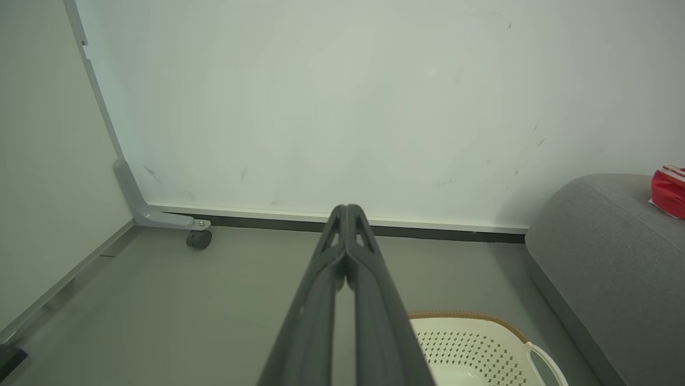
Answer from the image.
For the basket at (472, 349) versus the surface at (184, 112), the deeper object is the surface at (184, 112).
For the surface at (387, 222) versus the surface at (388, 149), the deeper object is the surface at (387, 222).
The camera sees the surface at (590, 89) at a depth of 23.5 inches.
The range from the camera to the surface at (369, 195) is 29.5 inches.
